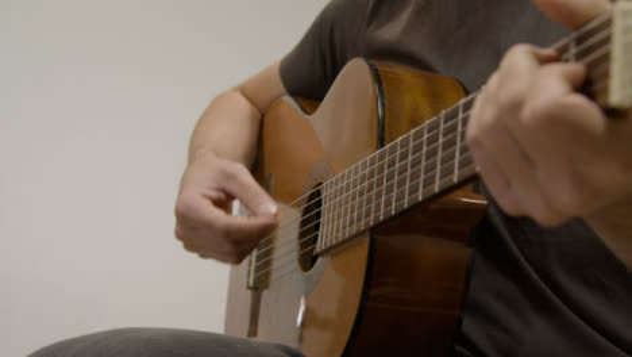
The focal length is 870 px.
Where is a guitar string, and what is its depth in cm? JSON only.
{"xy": [405, 162], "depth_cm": 75.6}
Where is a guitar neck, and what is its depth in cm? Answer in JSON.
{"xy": [439, 152], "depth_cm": 70.7}
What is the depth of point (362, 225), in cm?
81.0
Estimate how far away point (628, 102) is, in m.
0.553
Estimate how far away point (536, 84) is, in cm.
58.6
